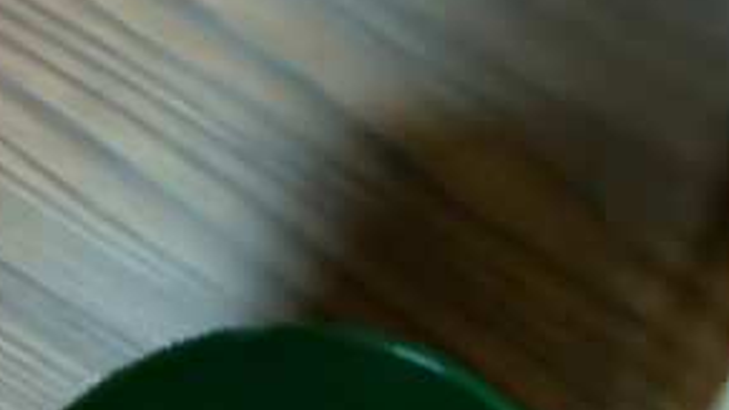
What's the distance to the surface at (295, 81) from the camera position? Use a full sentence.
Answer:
Looking through the camera, the surface at (295, 81) is about 13 centimeters away.
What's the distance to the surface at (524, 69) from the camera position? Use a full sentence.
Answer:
Looking through the camera, the surface at (524, 69) is about 12 centimeters away.
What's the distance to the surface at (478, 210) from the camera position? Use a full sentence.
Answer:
Looking through the camera, the surface at (478, 210) is about 13 centimeters away.
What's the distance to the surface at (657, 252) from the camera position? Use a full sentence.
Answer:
Looking through the camera, the surface at (657, 252) is about 13 centimeters away.
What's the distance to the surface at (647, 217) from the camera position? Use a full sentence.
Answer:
Looking through the camera, the surface at (647, 217) is about 13 centimeters away.
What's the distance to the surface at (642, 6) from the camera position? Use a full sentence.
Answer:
Looking through the camera, the surface at (642, 6) is about 11 centimeters away.
